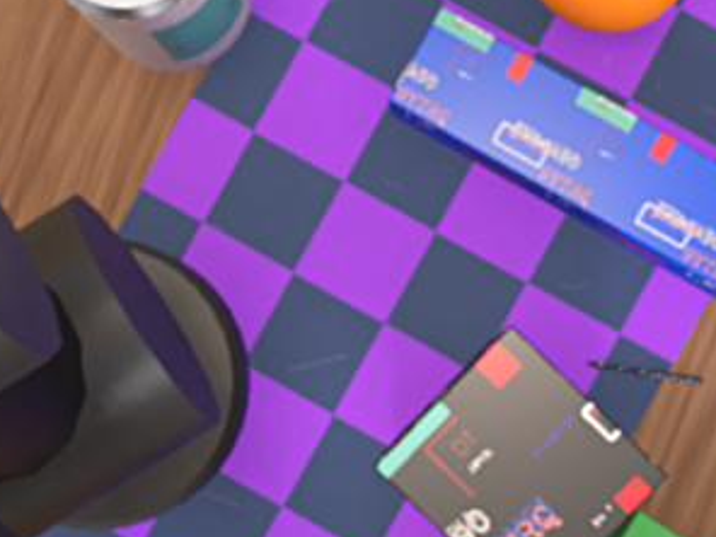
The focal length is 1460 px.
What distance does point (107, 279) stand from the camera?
0.500 metres

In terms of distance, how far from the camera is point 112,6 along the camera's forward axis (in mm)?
586

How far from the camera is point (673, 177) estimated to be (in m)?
0.637

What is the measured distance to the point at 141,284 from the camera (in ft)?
1.843

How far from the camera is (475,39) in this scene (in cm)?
64.7

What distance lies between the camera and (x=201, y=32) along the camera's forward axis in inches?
25.24
